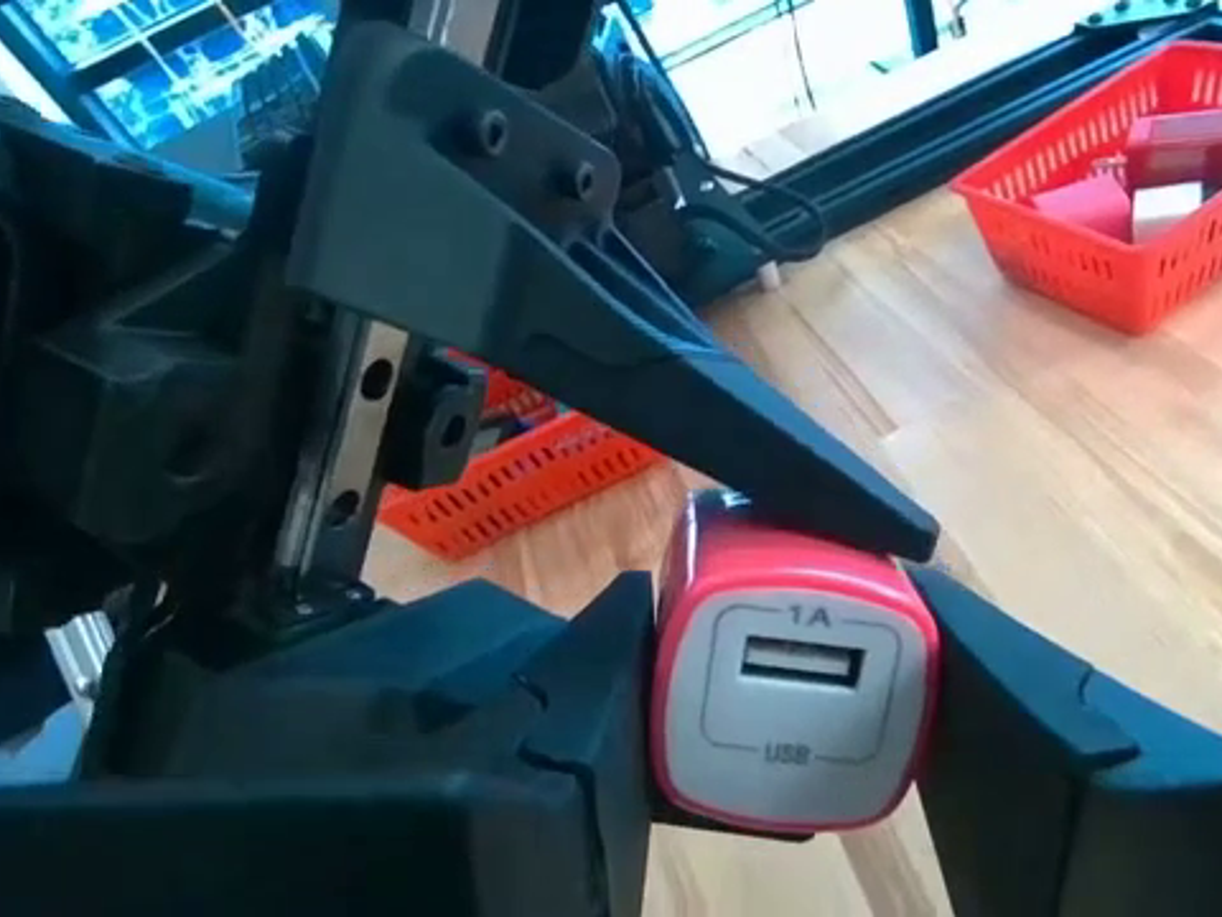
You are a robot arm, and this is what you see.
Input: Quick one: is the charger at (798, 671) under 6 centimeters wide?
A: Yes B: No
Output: A: Yes
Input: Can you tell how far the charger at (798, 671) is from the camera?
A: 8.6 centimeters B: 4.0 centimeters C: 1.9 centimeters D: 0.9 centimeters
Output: A: 8.6 centimeters
